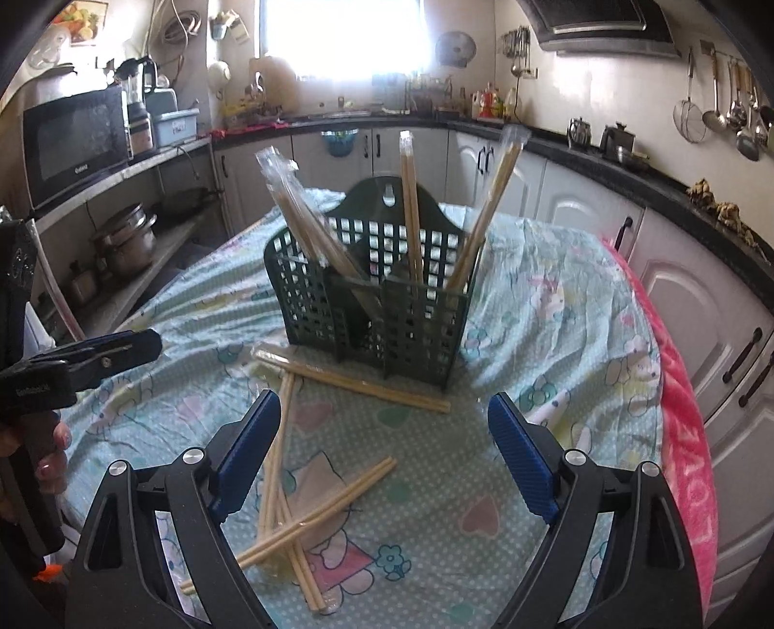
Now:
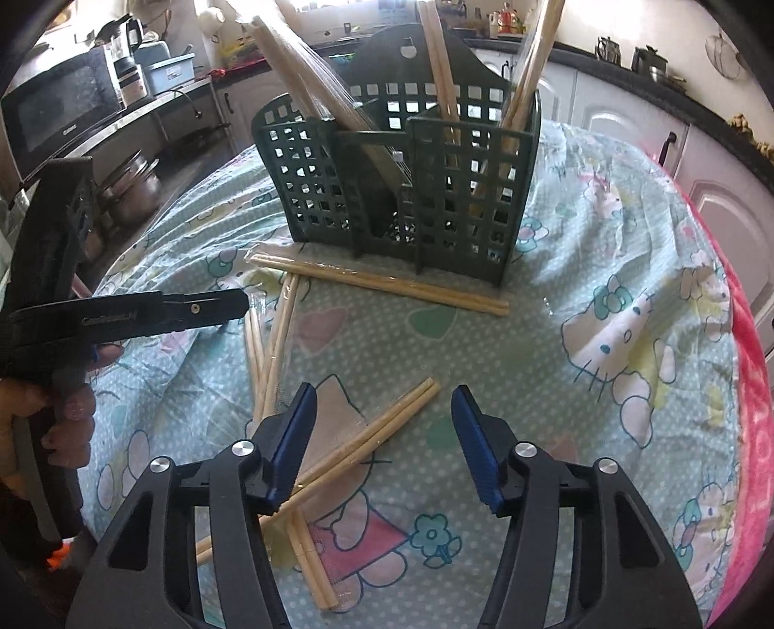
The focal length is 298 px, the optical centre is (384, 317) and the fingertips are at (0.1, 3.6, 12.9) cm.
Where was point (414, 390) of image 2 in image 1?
[379, 463]
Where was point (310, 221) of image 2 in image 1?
[303, 330]
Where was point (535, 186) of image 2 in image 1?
[488, 296]
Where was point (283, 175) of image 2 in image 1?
[285, 293]
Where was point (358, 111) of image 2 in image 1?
[347, 255]
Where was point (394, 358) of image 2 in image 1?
[365, 441]
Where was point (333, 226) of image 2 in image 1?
[321, 337]
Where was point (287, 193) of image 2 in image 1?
[286, 306]
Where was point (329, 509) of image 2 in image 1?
[319, 541]
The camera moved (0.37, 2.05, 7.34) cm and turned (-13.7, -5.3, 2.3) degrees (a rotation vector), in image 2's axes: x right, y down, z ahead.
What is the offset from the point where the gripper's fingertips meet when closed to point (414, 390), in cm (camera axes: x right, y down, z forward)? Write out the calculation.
In image 1: (379, 463)
Lens distortion: small
Corrected for the turn = (379, 463) rotated by (13.7, 5.3, -2.3) degrees = (410, 382)
Disparity in y = 382 − 390 = -8 px, too small to triangulate
Estimated depth ≈ 15.1 cm
Right of the camera = (x − centre x) × depth / focal length = (414 − 384) × 15.1 / 298 = 1.5 cm
Down from the camera = (y − centre y) × depth / focal length = (390 − 317) × 15.1 / 298 = 3.7 cm
From the fingertips = (right, down, depth) − fingertips = (1.5, 3.7, 15.1) − (0.1, 3.6, 12.9) = (1.4, 0.1, 2.2) cm
If I closed now, would that point be between the fingertips? no
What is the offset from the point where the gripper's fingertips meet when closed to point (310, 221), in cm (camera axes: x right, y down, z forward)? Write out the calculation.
In image 1: (303, 330)
Lens distortion: too large to triangulate
Estimated depth ≈ 21.7 cm
Right of the camera ≈ -5.7 cm
Down from the camera ≈ -7.4 cm
From the fingertips = (right, down, depth) − fingertips = (-5.7, -7.4, 21.7) − (0.1, 3.6, 12.9) = (-5.8, -11.0, 8.8) cm
If I closed now, would that point be between the fingertips? no
